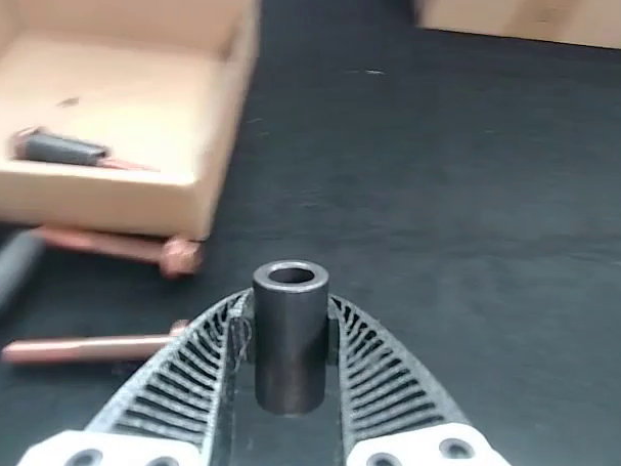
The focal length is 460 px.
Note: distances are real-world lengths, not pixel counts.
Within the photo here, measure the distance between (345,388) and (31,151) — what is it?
0.738ft

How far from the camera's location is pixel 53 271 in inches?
8.91

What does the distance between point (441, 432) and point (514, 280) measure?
177 millimetres

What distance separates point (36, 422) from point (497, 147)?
0.285 m

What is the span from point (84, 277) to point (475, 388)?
0.188 m

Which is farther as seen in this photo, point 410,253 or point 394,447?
point 410,253

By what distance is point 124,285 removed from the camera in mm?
224

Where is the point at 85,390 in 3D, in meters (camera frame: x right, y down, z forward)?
(-0.094, 0.066, 0.194)

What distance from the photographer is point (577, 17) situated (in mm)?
344

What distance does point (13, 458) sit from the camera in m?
0.177

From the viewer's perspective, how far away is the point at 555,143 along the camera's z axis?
30.1cm

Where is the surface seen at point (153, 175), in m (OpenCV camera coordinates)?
(-0.069, -0.025, 0.202)

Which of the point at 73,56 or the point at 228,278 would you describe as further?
the point at 73,56

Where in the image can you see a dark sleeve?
(290, 335)

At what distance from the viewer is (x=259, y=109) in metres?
0.305

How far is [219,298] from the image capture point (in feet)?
0.729

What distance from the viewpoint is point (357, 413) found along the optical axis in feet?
0.291

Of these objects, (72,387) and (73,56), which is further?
(73,56)
